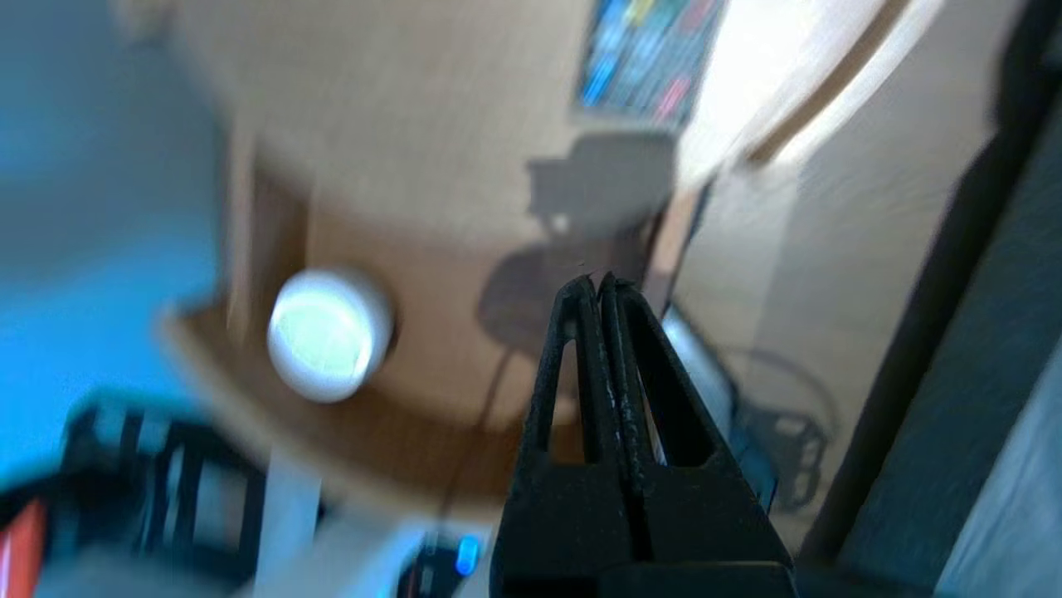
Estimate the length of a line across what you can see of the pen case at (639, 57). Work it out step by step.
True size ~ 5.0 cm
Opposite edges: (586, 45), (703, 72)
Size in pixels = sqrt((703 - 586)**2 + (72 - 45)**2) = 120 px
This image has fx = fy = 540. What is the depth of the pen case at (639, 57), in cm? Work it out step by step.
Distance from the camera = focal length * true size / size in pixels = 540 * 5.0 / 120 = 22.5 cm
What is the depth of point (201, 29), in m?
0.260
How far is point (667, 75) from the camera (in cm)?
22.6
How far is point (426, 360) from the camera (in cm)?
42.0
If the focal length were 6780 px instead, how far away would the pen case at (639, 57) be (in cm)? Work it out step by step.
Distance from the camera = focal length * true size / size in pixels = 6780 * 5.0 / 120 = 282.5 cm
